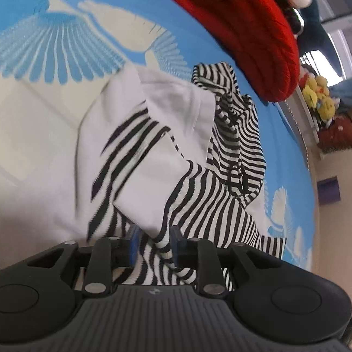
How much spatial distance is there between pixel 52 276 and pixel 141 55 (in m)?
0.30

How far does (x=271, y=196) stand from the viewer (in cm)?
50.8

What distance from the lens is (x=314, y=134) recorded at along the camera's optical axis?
1.25 m

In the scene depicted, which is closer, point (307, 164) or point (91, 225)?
point (91, 225)

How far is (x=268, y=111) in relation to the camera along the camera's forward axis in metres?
0.70

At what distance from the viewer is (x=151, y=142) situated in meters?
0.23

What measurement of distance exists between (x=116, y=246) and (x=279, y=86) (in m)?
0.73

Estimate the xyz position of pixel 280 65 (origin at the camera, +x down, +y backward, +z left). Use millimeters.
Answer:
(-358, -524, -349)

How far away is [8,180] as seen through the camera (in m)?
0.12

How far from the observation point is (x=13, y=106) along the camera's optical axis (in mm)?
131

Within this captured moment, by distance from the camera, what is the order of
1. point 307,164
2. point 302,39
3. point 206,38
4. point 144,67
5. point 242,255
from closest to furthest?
point 242,255
point 144,67
point 206,38
point 302,39
point 307,164

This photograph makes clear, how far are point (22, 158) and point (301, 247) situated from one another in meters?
0.97

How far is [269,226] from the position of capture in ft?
1.52

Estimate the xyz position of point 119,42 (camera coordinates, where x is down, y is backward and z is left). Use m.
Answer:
(-0.195, -0.239, 0.078)

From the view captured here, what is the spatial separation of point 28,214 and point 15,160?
0.154 ft

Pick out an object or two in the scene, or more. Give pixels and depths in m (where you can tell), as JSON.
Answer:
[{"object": "red knitted garment", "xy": [256, 40], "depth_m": 0.490}, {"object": "small black-and-white striped garment", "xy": [188, 162]}]

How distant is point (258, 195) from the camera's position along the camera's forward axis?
406 millimetres

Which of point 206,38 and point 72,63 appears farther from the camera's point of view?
point 206,38
